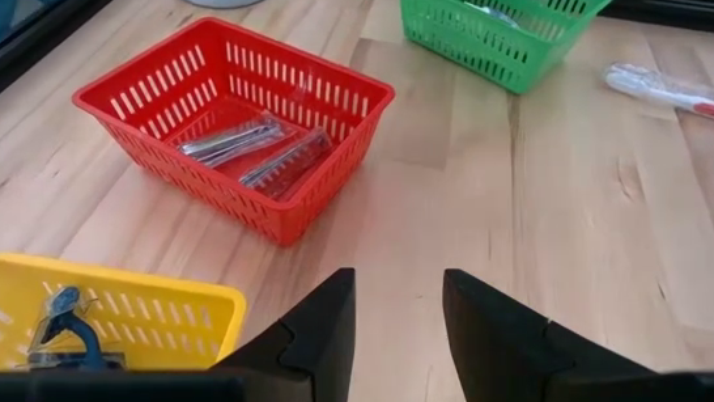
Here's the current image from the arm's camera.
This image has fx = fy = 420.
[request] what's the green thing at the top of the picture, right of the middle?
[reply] basket
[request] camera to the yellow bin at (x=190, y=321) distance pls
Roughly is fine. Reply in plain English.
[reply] The yellow bin at (x=190, y=321) is at a depth of 7 inches.
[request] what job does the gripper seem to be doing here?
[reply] it looks like it's sorting small packaged items into different coloured baskets.
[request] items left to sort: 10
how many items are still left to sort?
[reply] 10 items
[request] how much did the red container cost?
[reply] can't tell from the photo
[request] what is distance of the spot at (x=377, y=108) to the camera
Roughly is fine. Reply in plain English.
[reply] The z-distance from the camera to the spot at (x=377, y=108) is 10 inches.
